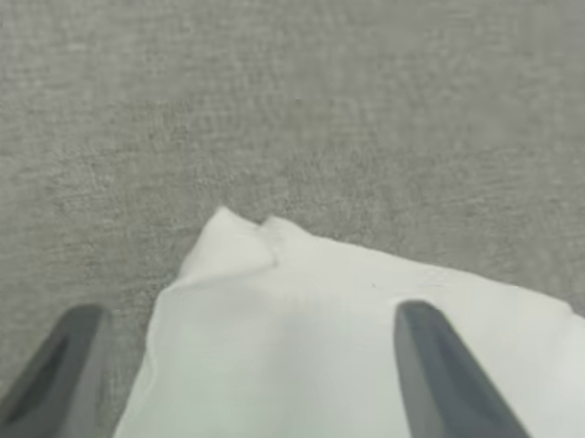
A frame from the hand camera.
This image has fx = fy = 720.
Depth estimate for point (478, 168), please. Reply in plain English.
191 millimetres or so.
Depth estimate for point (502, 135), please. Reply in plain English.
197 millimetres or so.
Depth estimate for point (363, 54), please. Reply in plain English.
199 millimetres or so.
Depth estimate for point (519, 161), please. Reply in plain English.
194 millimetres or so.
